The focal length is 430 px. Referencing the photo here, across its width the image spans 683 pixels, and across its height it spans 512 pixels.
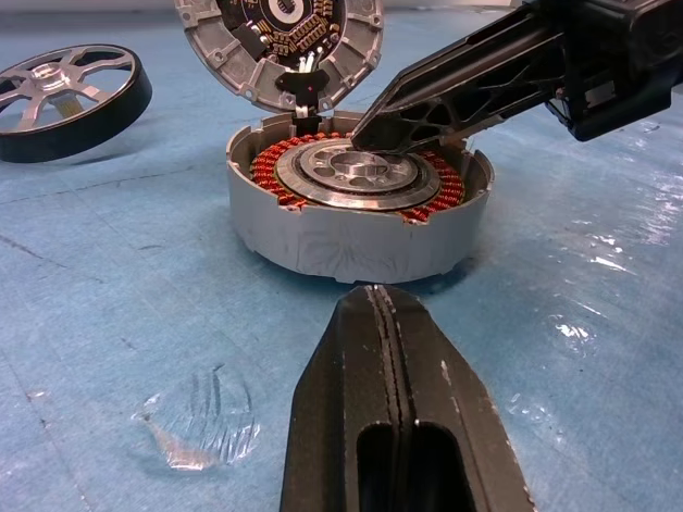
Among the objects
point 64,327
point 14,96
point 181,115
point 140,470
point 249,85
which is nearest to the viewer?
point 140,470

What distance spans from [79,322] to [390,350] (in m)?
0.100

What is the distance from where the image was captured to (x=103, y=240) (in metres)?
0.155

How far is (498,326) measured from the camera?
14.2 centimetres

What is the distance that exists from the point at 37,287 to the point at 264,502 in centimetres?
10.2

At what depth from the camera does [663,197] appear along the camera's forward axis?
0.774ft

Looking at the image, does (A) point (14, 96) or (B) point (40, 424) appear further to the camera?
(A) point (14, 96)

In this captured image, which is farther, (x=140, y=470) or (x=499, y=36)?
(x=499, y=36)

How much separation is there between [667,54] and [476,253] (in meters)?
0.087

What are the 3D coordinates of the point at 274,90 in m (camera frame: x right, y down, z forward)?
(-0.028, -0.068, 0.176)

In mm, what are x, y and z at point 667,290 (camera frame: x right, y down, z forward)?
(130, 14, 167)

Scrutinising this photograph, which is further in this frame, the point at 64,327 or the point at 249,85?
the point at 249,85

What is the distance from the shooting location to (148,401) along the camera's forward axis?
104 mm

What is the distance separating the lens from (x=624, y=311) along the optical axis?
0.154m

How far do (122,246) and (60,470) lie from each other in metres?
0.084

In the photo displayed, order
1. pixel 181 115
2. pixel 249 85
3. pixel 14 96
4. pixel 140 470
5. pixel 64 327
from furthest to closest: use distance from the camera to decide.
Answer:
pixel 181 115 > pixel 14 96 > pixel 249 85 > pixel 64 327 > pixel 140 470

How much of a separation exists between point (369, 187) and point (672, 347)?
116 millimetres

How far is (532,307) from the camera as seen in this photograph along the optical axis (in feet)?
0.496

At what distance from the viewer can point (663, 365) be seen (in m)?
0.134

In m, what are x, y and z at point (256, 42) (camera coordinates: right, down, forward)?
(-0.035, -0.087, 0.172)

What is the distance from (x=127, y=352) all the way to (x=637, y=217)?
0.773ft

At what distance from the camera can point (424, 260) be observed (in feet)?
0.452

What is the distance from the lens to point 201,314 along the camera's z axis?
129 mm
